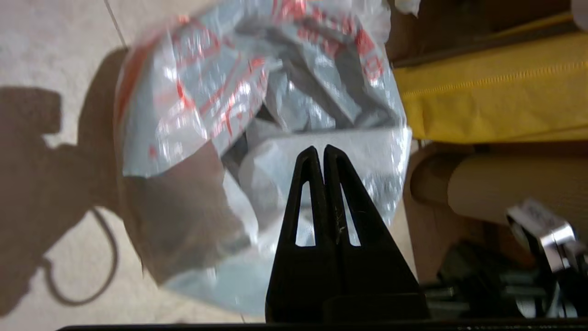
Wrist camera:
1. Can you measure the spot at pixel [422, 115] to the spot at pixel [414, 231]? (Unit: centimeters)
About 37.9 cm.
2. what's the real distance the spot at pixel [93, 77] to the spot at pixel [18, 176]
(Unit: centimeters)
About 14.4 cm.
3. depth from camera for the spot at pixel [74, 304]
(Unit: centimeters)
About 39.2 cm.
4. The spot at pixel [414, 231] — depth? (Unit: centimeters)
About 82.7 cm.
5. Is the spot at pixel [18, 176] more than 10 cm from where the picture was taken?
Yep.
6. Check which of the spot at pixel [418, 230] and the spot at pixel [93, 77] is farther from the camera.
The spot at pixel [418, 230].
